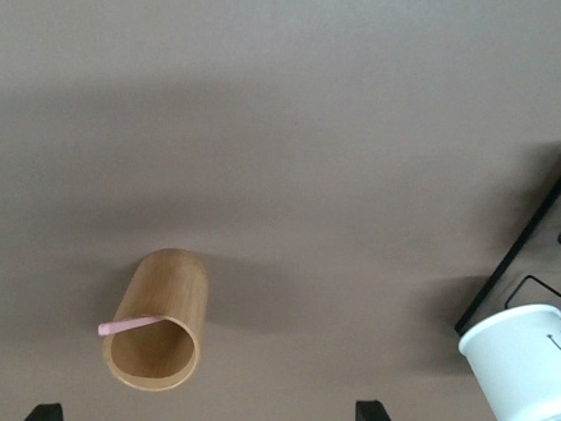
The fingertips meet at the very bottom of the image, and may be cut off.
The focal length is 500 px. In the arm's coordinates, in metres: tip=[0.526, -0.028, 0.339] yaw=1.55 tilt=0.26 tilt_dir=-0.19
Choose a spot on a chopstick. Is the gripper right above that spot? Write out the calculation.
Chopstick: pixel (129, 325)
Where the gripper would land: (244, 161)
Gap right in the image ≈ -0.092 m
Gap up in the image ≈ -0.105 m
Image right, in the arm's axes = (cos(yaw), sin(yaw)) = (cos(1.55), sin(1.55)) = (0.021, 1.000)
Image up, in the arm's axes = (-sin(yaw), cos(yaw)) = (-1.000, 0.021)
Move = gap right × image right + gap up × image up = -0.092 × (0.021, 1.000) + (-0.105) × (-1.000, 0.021) = (0.103, -0.094) m
New position = tip + move = (0.526, -0.028) + (0.103, -0.094) = (0.629, -0.122) m
Distance to move = √(0.103² + (-0.094)²) = 0.139 m
Lined up (within 0.02 m)? 0.139 ≥ 0.02, so no
